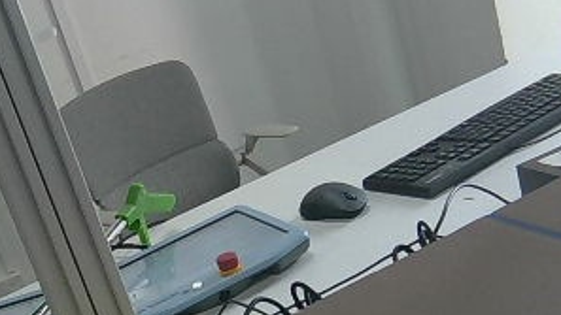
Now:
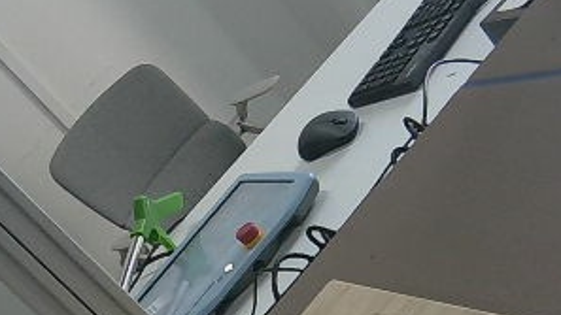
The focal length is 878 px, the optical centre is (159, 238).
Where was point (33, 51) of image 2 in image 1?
[81, 3]
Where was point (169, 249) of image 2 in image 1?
[143, 244]
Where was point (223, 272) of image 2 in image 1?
[191, 287]
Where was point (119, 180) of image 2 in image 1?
[112, 157]
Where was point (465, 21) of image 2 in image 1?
[499, 156]
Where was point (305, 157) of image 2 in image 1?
[303, 214]
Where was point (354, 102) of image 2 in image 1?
[368, 185]
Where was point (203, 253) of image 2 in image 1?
[173, 261]
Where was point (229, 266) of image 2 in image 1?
[198, 284]
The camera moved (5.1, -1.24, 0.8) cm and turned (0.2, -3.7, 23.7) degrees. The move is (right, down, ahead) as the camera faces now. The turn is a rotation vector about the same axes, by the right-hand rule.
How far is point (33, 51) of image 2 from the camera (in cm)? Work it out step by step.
In image 1: (81, 3)
Lens distortion: small
With the camera's turn undone = (81, 3) rotated by (-0.2, 3.7, -23.7) degrees = (50, 47)
Disparity in x = 50 - 33 = 17 px
Pixels from centre = 50 - 159 = -109 px
Depth = (focal length · move right - pixels from centre · move ahead) / disparity = (878 · 5.1 - (-109) · 0.8) / 17 = (4477.8 - (-87.2)) / 17 = 4565 / 17 = 268.5 cm
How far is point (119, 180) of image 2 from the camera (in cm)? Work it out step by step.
In image 1: (112, 157)
Lens distortion: small
With the camera's turn undone = (112, 157) rotated by (-0.2, 3.7, -23.7) degrees = (139, 174)
Disparity in x = 139 - 119 = 20 px
Pixels from centre = 139 - 159 = -20 px
Depth = (focal length · move right - pixels from centre · move ahead) / disparity = (878 · 5.1 - (-20) · 0.8) / 20 = (4477.8 - (-16)) / 20 = 4493.8 / 20 = 224.7 cm
